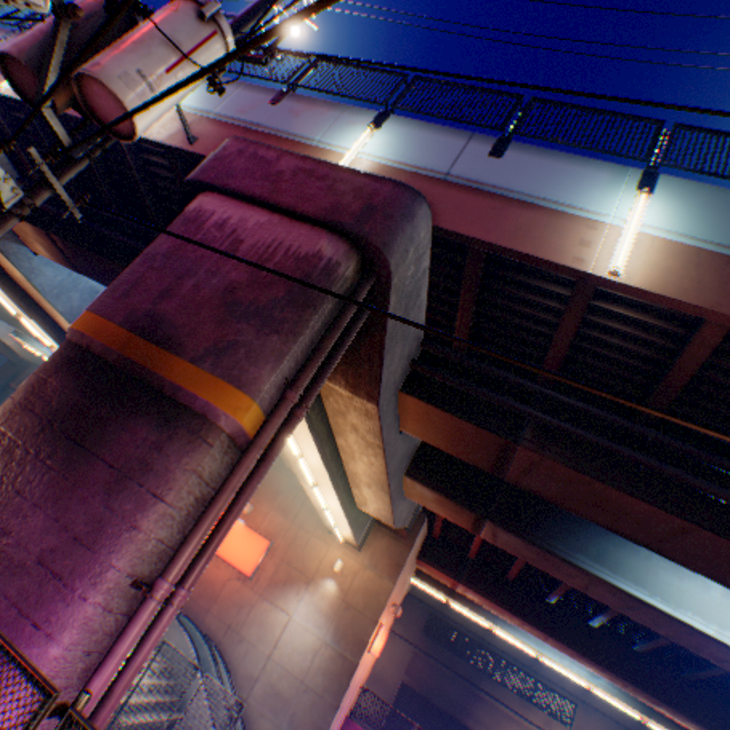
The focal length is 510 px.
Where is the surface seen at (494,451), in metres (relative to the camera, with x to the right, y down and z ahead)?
(2.64, 1.72, 11.05)

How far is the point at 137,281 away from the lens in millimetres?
7461

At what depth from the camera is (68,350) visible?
276 inches

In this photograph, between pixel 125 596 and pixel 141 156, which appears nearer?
pixel 125 596

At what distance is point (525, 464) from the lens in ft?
35.5

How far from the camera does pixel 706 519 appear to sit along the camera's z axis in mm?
9379

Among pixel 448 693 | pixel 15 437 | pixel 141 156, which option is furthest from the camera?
pixel 448 693

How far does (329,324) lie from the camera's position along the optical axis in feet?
24.4

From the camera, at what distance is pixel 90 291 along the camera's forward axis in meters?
19.5

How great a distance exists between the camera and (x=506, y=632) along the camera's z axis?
94.9 ft

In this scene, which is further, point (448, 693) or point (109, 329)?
point (448, 693)

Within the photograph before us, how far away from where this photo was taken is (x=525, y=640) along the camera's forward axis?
92.7ft

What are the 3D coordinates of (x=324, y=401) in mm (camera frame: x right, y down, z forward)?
(-894, 757, 11287)

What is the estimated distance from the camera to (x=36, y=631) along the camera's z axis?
5312 mm

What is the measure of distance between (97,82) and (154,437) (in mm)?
3979

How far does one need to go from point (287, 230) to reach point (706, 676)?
2457cm

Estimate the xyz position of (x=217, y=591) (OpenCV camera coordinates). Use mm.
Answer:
(-6069, 9086, 21737)

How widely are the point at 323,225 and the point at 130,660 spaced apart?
6017 mm

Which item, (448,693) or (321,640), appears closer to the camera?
(321,640)

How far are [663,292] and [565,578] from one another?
10803mm

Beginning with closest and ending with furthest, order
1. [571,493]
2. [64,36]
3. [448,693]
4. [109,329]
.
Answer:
[64,36] → [109,329] → [571,493] → [448,693]

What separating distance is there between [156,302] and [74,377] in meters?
1.48

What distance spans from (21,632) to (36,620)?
0.53ft
